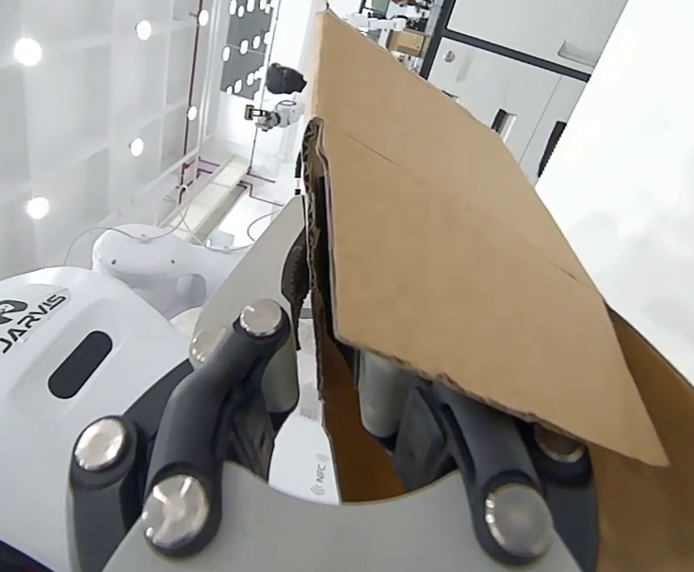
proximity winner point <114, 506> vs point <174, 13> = Point <114, 506>
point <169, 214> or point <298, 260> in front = Point <298, 260>
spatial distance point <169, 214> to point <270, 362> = 711.7 centimetres
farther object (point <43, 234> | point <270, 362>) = Point <43, 234>
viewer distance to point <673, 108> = 43.0 centimetres
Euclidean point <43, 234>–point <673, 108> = 542.3 centimetres
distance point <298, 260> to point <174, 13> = 665.2 centimetres
